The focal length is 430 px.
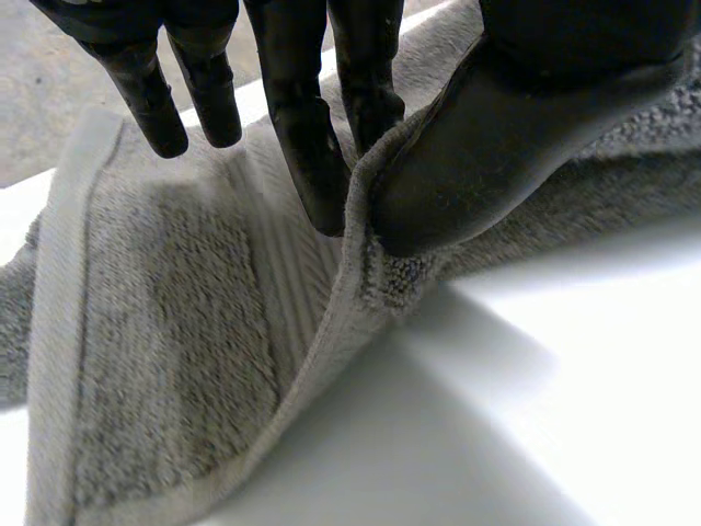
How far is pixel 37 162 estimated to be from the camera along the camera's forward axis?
1.890 feet

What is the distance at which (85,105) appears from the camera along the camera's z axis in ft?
1.902

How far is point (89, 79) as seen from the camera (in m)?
0.570

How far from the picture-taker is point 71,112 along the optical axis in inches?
22.60

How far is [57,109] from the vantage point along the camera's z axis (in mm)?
566

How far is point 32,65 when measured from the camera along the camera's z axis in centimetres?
53.7

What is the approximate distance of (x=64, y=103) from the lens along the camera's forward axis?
567 mm

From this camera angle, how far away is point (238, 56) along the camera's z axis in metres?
0.651

